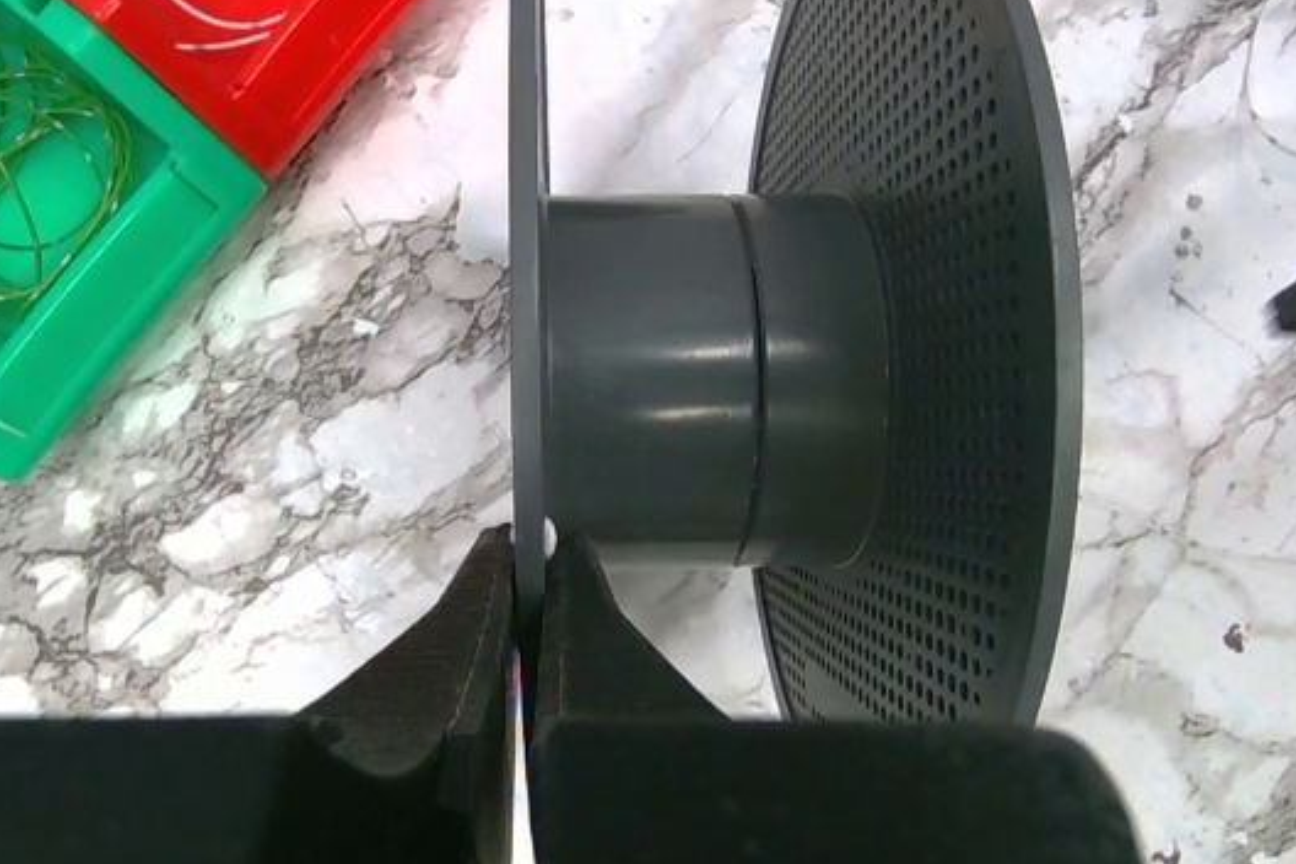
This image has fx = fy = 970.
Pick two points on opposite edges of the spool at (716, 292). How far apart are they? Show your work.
True size ≈ 7.0 cm
Endpoints: (511, 292), (1078, 292)
Size in the image = 1078 - 511 = 567 px
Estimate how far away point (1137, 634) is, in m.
0.333
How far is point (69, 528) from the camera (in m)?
0.318
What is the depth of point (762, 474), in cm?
17.1
